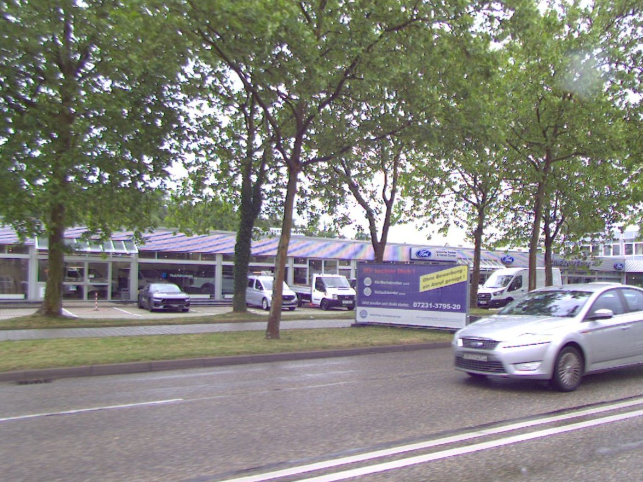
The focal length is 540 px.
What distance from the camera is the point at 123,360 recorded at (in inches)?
387

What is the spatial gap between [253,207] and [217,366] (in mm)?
9700

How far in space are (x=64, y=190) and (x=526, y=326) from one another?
416 inches

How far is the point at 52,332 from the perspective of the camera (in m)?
13.0

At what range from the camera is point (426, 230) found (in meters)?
28.8

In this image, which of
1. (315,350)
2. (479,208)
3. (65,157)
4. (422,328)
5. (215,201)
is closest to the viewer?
(315,350)

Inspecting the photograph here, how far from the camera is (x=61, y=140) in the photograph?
14901 mm

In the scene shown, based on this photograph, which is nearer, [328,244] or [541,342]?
[541,342]

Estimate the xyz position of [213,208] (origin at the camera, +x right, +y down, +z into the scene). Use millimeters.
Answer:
(-4445, -1258, 22449)

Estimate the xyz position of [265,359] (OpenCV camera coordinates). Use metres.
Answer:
(-1.12, 2.29, 10.80)

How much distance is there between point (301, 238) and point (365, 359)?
26.5m

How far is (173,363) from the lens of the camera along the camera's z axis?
1019 centimetres

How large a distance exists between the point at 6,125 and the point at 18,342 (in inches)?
219

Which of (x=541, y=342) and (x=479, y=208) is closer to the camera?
(x=541, y=342)

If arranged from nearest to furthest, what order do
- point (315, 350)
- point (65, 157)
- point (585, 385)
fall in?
point (585, 385) < point (315, 350) < point (65, 157)

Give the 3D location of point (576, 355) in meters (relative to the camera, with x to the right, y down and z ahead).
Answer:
(3.65, 1.57, 7.48)

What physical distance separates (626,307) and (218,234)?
27.9 meters

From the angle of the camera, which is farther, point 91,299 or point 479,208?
point 91,299

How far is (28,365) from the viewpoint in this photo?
920cm

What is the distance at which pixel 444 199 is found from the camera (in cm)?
2790

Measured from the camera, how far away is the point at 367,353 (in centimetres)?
1153

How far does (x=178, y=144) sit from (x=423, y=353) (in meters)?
10.3

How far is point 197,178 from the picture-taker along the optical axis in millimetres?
19744
